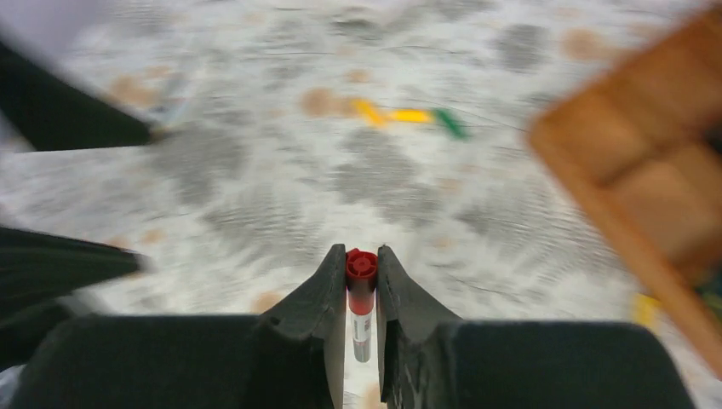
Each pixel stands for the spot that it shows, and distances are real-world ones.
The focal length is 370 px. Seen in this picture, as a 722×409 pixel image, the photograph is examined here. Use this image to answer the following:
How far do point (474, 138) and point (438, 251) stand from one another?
123 millimetres

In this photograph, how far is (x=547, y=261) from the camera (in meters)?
0.342

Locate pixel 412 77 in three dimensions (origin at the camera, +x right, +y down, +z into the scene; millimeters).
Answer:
(54, -147, 411)

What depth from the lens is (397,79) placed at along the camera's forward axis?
1.358 feet

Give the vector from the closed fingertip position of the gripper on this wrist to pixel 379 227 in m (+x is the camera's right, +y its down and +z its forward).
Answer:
(0.016, 0.001, 0.232)

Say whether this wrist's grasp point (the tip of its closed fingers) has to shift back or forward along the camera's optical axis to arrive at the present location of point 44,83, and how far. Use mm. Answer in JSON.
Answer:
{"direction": "forward", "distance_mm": 34}

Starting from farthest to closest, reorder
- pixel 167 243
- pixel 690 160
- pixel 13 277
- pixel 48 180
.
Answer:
pixel 48 180 > pixel 167 243 > pixel 690 160 > pixel 13 277

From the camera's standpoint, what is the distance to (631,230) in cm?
29.1

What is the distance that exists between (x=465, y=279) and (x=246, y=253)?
233mm

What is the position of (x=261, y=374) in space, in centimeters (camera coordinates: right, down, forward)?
(-1.1, 1.8, 4.0)

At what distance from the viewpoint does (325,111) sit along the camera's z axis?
424 mm

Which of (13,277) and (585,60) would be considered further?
(585,60)

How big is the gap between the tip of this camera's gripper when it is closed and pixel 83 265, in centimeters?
12.0

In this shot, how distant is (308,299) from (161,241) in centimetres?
40.8

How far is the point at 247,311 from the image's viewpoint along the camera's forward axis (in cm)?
39.1

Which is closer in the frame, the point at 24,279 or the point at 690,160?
the point at 24,279

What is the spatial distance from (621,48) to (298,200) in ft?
1.210

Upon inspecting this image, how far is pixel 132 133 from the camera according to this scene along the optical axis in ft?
0.707

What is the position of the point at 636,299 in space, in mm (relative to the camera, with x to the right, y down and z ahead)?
(239, 79, 321)

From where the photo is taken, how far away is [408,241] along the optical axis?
373 mm

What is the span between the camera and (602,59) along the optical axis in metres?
0.373

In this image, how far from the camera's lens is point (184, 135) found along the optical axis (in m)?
0.457

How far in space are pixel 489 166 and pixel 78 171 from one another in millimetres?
513

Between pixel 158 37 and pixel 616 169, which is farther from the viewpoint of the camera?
pixel 158 37

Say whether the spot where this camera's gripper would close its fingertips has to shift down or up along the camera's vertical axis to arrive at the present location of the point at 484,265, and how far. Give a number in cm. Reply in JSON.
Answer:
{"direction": "down", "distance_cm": 3.7}

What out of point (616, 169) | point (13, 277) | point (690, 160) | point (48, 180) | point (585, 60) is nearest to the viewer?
point (13, 277)

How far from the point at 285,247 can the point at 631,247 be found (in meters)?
0.321
